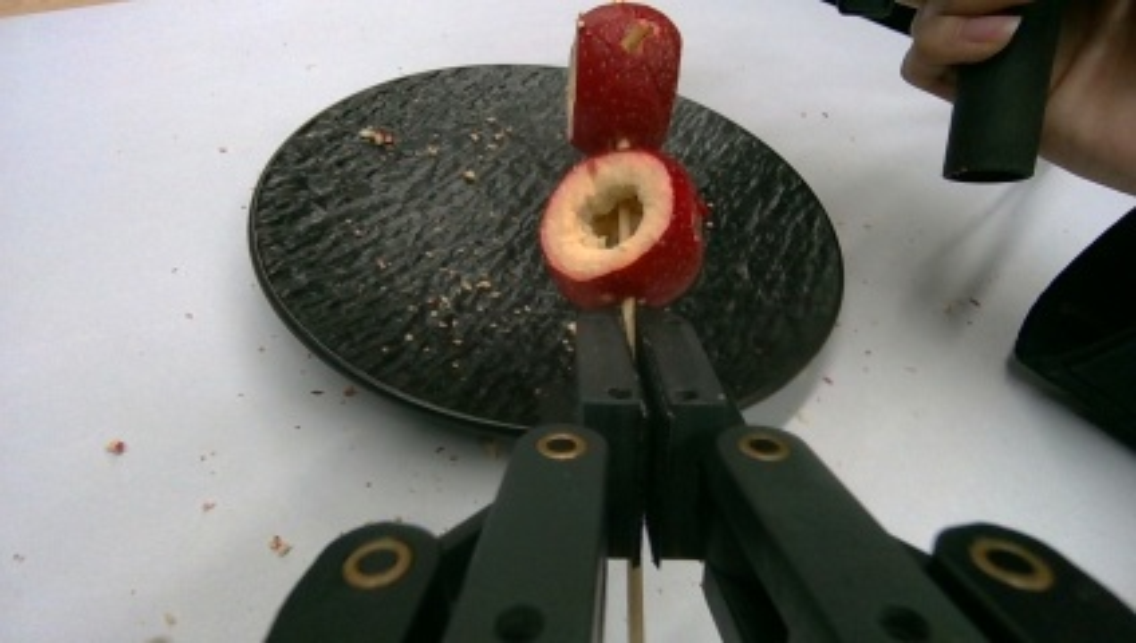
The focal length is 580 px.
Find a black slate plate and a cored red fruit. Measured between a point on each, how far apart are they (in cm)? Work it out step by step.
Black slate plate: at (392, 226), depth ~ 20.8 cm
Cored red fruit: at (628, 41), depth ~ 9.7 cm
Offset across the image ~ 7.4 cm
Depth offset = 20.8 - 9.7 = 11.1 cm
Straight-line distance = sqrt(offset across the image**2 + depth offset**2) = sqrt(7.4**2 + 11.1**2) = 13.3 cm
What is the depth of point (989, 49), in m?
0.167
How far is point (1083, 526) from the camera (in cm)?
17.0
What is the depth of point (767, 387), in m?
0.164
